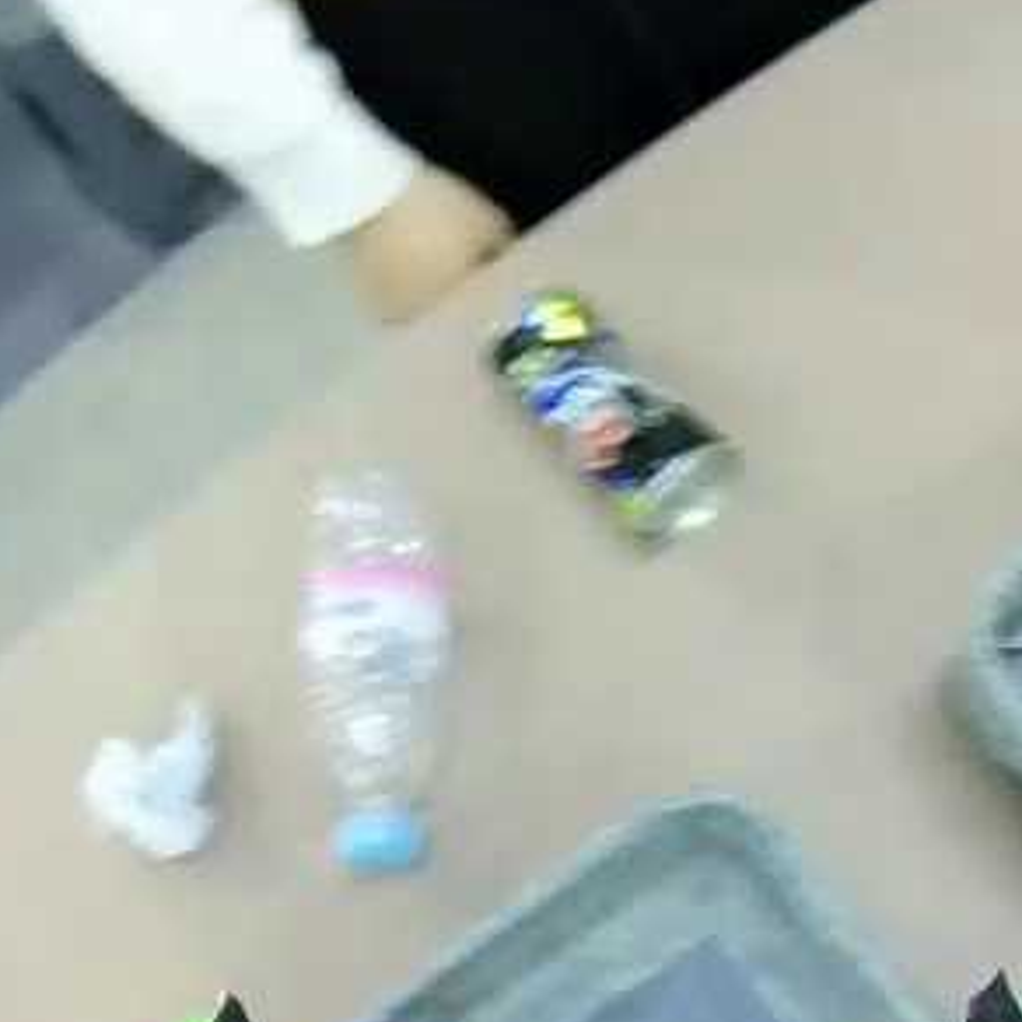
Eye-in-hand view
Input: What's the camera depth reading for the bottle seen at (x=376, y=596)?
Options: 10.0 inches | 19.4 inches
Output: 19.4 inches
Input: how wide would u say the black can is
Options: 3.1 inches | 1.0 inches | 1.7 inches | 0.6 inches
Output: 1.7 inches
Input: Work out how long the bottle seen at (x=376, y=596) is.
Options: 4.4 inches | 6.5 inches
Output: 6.5 inches
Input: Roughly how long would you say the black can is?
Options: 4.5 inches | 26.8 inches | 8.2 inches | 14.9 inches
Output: 4.5 inches
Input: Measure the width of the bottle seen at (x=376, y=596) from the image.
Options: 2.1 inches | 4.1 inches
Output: 2.1 inches
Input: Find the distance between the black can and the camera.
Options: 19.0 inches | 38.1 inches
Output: 19.0 inches
